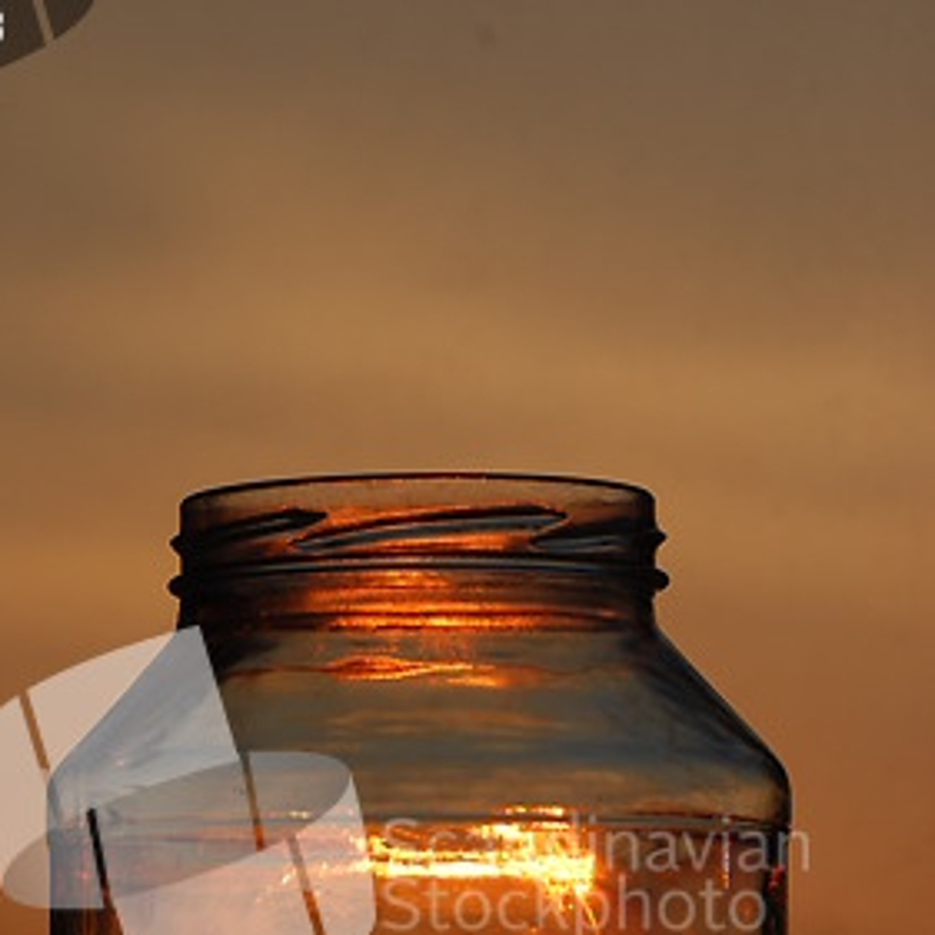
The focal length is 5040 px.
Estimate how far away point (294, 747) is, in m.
0.697
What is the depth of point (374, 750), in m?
0.694
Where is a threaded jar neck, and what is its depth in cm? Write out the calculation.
Location: (420, 540)
Opposite edges: (174, 544), (660, 540)
Apparent size = √((660 − 174)² + (544 − 540)²) = 486 px
Actual size ≈ 6.7 cm
Depth = focal length × actual size / apparent size = 5040 × 6.7 / 486 = 69.5 cm
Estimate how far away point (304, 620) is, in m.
0.703
